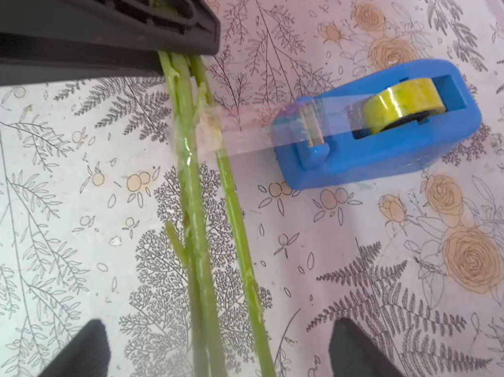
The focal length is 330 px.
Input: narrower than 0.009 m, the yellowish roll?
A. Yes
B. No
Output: B.
